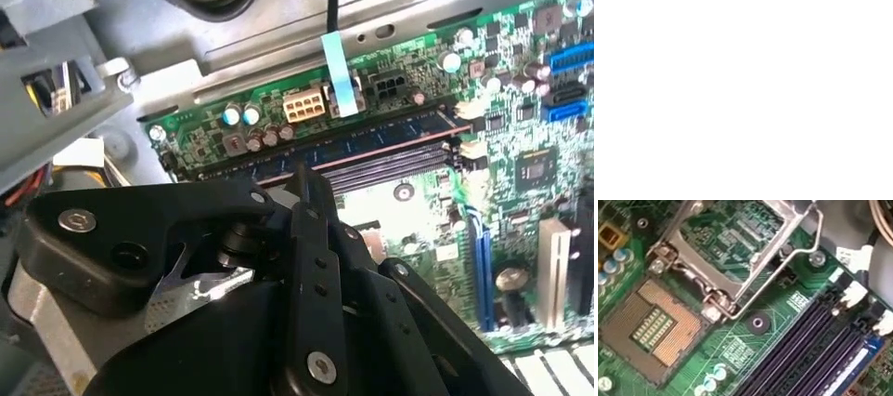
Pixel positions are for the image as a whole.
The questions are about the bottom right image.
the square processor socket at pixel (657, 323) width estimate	0.041 m
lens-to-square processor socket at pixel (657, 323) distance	0.204 m
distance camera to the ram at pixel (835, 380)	0.200 m
